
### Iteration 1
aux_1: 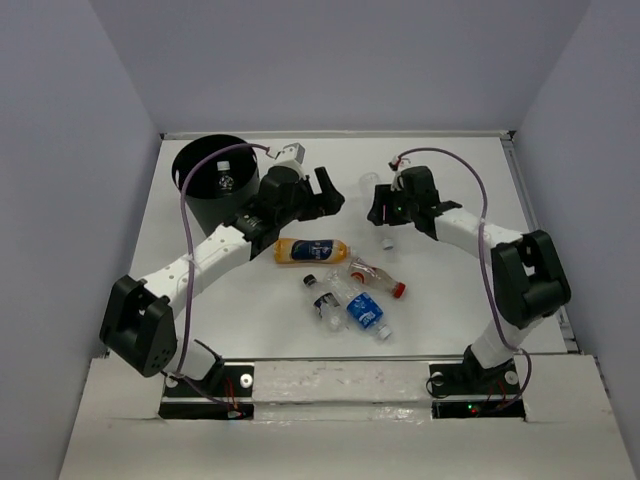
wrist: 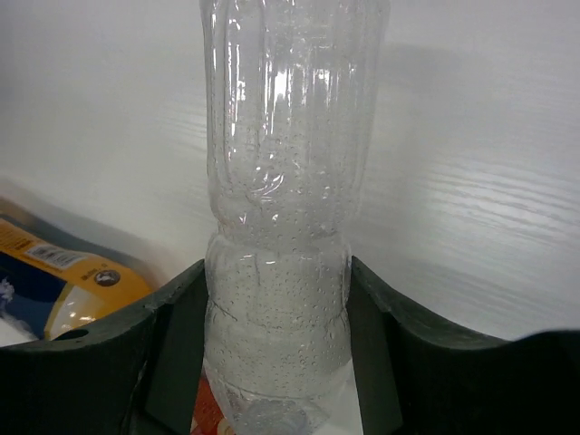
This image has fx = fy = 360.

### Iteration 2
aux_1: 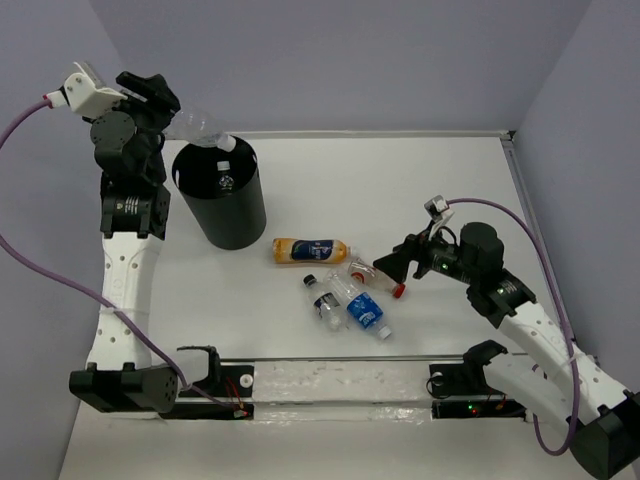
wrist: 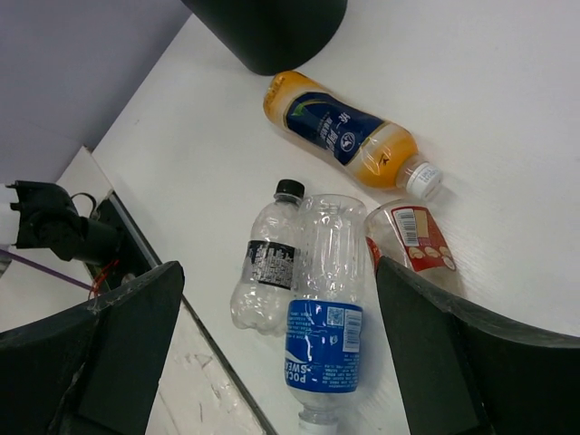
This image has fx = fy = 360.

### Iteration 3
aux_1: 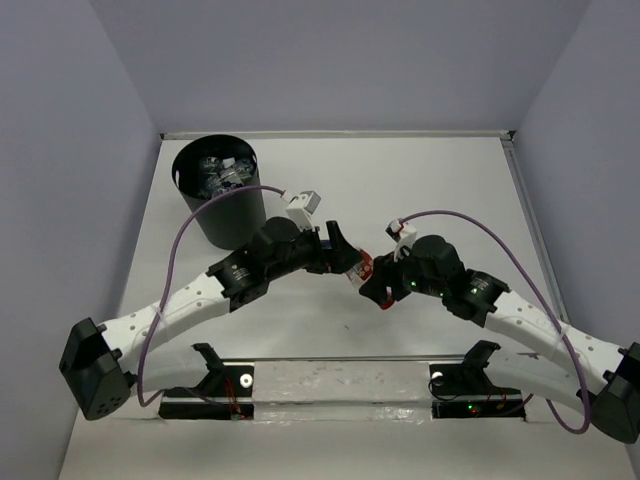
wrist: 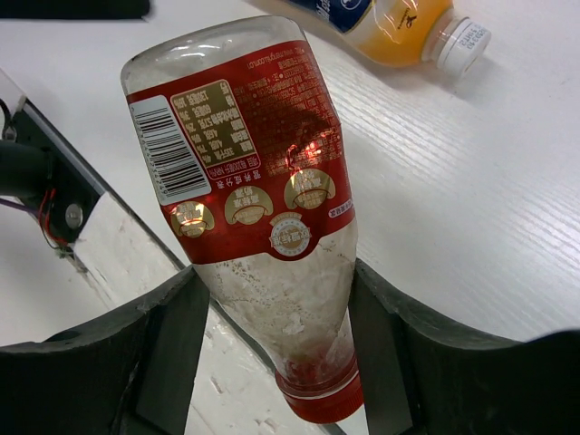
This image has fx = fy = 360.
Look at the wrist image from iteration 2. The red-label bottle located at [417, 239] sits 10.8 inches from the camera.
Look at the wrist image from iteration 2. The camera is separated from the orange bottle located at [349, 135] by 12.9 inches.
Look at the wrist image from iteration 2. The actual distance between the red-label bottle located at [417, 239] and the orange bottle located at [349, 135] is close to 4.5 inches.
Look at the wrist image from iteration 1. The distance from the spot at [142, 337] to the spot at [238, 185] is 2.6 inches.
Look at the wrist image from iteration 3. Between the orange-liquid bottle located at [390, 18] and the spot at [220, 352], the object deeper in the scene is the spot at [220, 352].
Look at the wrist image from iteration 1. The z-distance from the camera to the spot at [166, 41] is 9.0 inches.
